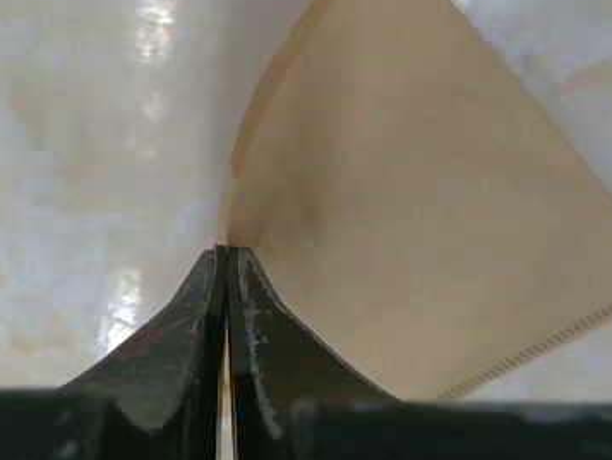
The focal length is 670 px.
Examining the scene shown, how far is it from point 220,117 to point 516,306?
0.294 ft

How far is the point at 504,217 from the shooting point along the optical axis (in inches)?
6.48

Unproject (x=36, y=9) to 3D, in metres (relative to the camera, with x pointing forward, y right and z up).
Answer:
(0.138, -0.059, 0.048)

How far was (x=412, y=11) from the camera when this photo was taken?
0.455ft

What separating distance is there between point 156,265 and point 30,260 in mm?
34

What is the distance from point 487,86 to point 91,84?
88mm

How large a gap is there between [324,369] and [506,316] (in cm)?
10.8

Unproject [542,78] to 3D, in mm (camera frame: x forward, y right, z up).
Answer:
(148, 51, 33)

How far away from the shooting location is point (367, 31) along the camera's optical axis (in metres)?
0.141

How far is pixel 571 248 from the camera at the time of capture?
17.0 centimetres

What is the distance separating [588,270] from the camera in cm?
17.3

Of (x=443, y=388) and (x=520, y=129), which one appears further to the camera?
(x=443, y=388)

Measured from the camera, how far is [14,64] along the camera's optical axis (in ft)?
0.475

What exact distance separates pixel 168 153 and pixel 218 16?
35 mm

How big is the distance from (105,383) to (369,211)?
0.097 meters

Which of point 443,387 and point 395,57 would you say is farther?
point 443,387

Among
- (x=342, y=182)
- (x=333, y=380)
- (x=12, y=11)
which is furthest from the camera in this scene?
(x=342, y=182)

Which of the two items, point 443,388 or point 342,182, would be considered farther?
point 443,388

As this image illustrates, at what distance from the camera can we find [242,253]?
138 millimetres

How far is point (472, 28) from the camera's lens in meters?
0.141

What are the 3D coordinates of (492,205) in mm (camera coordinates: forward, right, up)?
(163, 44, 6)

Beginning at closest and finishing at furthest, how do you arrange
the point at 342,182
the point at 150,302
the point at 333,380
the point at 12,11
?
the point at 333,380, the point at 12,11, the point at 342,182, the point at 150,302

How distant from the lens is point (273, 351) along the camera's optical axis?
0.297ft
